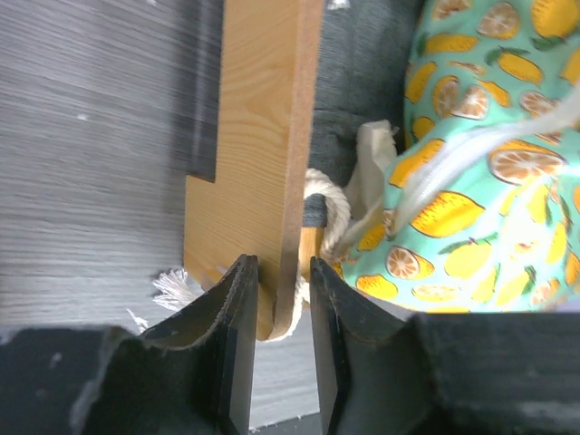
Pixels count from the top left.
Prompt: Tell me if the point at (31,245) is nearer to the camera than 30 cm.
Response: Yes.

Prompt: Tell me if the point at (538,224) is nearer to the camera than 8 cm.
Response: No.

Prompt: Tell me if the point at (159,125) is nearer to the camera than 40 cm.
Response: Yes.

Prompt: Tell me if the point at (468,71) is nearer to the camera than 34 cm.
Response: Yes.

Prompt: Tell me if the point at (245,164) is nearer to the camera than 10 cm.
Response: No.

Prompt: Tell me if the point at (205,21) is nearer to the camera than 40 cm.
Response: Yes.

Prompt: i need the depth for the point at (368,304)
Response: Approx. 9.0 cm.

Prompt: The point at (368,304) to the point at (31,245), how far?
Response: Approx. 17.9 cm.

